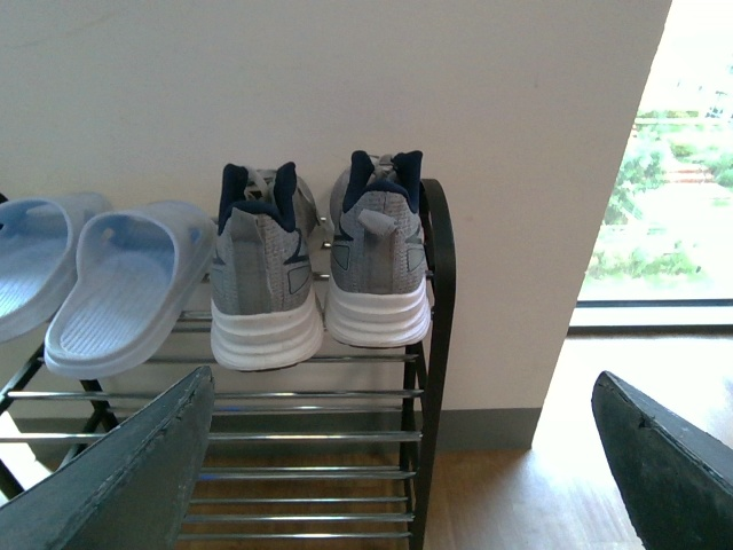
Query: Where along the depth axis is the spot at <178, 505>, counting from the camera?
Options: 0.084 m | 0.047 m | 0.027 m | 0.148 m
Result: 0.084 m
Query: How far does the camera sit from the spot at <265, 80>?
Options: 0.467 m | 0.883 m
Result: 0.467 m
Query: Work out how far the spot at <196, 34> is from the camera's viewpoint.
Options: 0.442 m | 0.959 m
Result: 0.442 m
